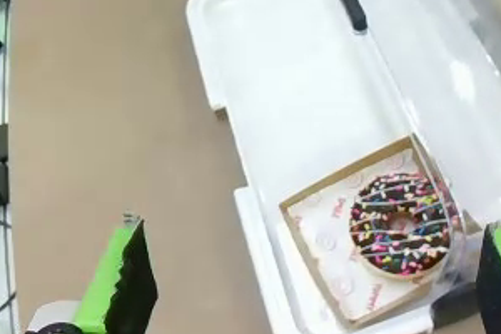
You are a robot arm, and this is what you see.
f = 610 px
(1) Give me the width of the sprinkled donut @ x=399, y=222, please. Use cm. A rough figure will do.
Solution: About 8 cm.
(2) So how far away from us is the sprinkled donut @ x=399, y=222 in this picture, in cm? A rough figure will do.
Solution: About 50 cm.
